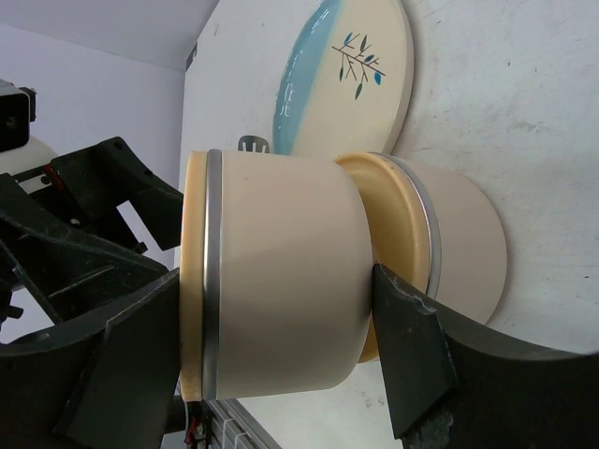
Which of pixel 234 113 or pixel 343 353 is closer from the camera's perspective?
pixel 343 353

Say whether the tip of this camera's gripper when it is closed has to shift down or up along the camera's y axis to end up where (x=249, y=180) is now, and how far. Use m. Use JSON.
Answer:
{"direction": "up", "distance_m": 0.035}

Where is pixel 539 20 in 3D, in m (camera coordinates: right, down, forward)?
(0.124, -0.109, 0.188)

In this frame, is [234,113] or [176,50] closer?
[234,113]

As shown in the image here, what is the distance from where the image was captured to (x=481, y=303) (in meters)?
0.184

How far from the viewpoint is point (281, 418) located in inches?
15.74

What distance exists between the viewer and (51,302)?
0.225 m

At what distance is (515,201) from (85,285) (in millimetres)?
259

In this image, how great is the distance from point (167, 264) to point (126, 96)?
1.454ft

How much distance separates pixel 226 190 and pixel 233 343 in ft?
0.179

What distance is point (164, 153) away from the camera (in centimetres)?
97.8

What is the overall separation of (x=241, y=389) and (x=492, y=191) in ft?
0.550

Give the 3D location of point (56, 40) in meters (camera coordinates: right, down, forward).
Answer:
(-0.576, -0.450, 0.859)

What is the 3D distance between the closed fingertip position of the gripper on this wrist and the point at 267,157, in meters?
0.047

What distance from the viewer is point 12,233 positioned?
0.217 metres

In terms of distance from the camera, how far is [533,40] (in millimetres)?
190

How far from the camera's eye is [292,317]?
124 millimetres

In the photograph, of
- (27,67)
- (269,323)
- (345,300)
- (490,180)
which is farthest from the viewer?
(27,67)

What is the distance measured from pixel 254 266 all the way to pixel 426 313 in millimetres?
58

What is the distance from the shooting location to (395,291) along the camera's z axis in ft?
0.373

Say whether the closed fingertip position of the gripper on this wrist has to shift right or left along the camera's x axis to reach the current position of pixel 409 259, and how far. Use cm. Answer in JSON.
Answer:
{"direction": "right", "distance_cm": 5.4}

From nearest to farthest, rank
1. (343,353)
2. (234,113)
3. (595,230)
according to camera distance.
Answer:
(343,353) → (595,230) → (234,113)

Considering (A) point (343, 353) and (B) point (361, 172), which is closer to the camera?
(A) point (343, 353)

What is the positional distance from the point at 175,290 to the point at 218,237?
22mm

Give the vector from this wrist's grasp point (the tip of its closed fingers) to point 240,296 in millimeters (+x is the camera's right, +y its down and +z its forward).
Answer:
(-13, 5, -30)

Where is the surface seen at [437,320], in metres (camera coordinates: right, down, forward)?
(0.032, 0.021, 0.084)

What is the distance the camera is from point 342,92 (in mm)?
323
